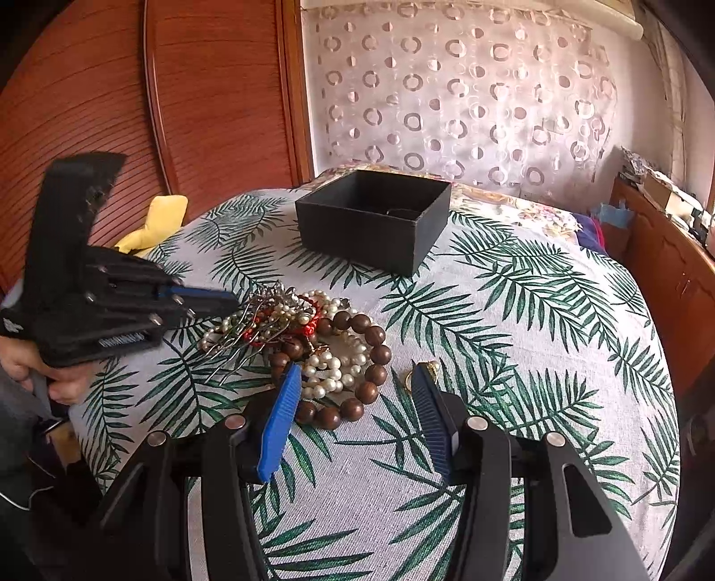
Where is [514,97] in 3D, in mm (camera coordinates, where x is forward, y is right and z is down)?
(1237, 1068, -1378)

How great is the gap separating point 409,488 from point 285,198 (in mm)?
440

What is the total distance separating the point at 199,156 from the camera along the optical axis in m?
0.795

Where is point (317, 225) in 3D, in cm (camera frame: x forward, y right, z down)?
(26.3, -3.8, -7.5)

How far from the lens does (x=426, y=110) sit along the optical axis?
62.69 inches

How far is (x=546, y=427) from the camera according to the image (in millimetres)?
128

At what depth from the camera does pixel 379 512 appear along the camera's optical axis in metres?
0.109

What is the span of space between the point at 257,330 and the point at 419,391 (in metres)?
0.135

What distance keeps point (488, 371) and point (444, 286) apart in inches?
3.61

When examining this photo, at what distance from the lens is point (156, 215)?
51.8cm

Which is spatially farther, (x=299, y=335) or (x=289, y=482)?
(x=299, y=335)

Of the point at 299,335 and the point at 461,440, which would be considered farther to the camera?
the point at 299,335

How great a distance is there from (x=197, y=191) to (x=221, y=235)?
71.7cm

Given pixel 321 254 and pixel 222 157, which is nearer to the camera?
pixel 321 254

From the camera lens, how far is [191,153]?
761mm

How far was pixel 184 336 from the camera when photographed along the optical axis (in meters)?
0.209

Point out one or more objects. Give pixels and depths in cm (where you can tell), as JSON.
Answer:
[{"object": "brown bead bracelet", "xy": [357, 363]}, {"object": "yellow cloth", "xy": [156, 219], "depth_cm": 52.4}]

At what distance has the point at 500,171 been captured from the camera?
5.396 ft
